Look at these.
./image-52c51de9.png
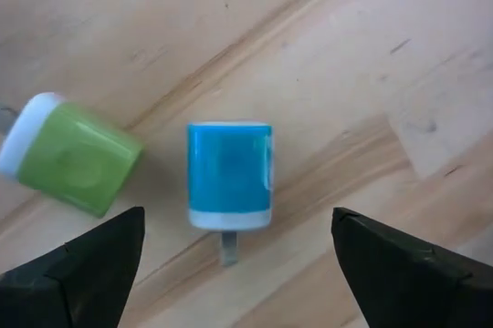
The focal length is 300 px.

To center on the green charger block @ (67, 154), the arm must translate left.
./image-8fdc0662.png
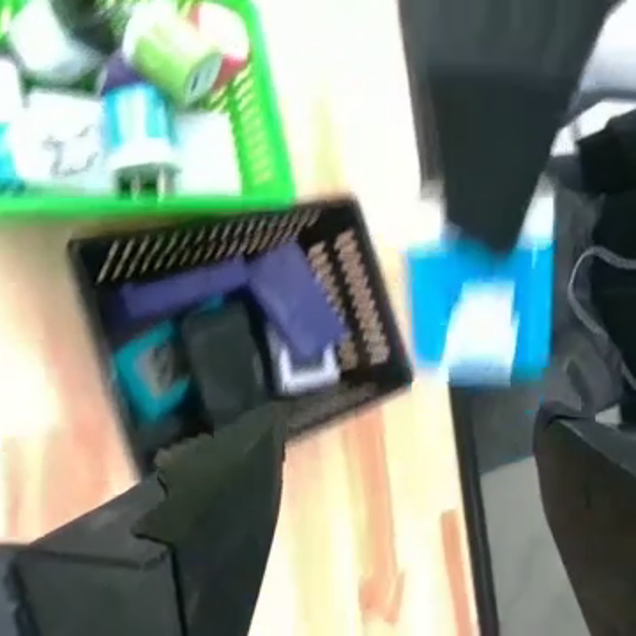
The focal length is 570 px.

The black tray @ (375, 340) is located 8.5 in from the end effector's fingertips.
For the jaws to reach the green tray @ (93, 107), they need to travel 5.3 in to the left, 2.4 in up and 7.3 in forward.
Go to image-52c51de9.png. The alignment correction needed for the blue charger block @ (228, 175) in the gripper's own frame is 0.2 in to the left and 0.8 in up.
